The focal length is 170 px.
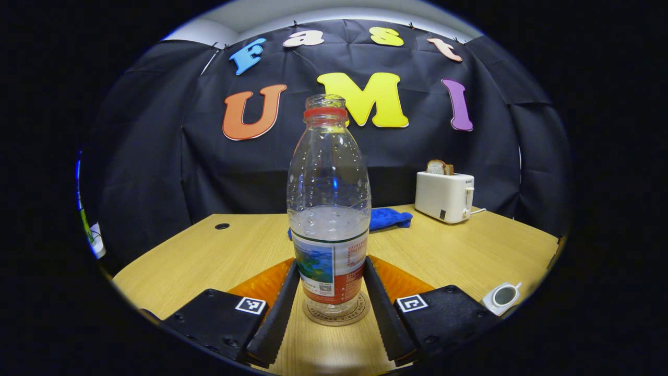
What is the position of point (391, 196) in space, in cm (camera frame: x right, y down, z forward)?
(20.9, 1.9, 57.0)

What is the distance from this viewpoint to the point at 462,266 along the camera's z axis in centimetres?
20.2

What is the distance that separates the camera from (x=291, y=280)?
0.340ft

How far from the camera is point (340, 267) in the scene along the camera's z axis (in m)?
0.103

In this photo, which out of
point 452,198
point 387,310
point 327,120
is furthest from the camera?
point 452,198

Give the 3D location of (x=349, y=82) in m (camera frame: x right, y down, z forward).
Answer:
(0.059, -0.453, 0.486)

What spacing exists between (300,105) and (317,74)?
171 millimetres

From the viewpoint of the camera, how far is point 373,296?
92 mm

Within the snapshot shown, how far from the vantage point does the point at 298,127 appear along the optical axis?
525 millimetres

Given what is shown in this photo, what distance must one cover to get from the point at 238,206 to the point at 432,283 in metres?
0.665

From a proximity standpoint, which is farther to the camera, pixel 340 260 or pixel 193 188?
pixel 193 188

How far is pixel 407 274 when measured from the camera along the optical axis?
98 mm

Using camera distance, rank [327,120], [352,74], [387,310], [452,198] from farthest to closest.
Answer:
[352,74] > [452,198] > [327,120] > [387,310]

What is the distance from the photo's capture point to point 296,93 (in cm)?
50.9

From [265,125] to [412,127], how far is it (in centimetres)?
53.5

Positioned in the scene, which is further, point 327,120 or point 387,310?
point 327,120

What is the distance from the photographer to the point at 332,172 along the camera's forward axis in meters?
0.096

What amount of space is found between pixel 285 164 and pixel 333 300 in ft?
1.652

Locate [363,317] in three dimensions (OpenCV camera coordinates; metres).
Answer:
(0.033, 0.158, 0.133)

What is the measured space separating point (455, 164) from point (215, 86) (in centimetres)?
118.9

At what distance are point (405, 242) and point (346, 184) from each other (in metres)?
0.304

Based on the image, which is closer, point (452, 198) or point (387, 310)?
point (387, 310)

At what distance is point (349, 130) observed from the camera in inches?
20.19
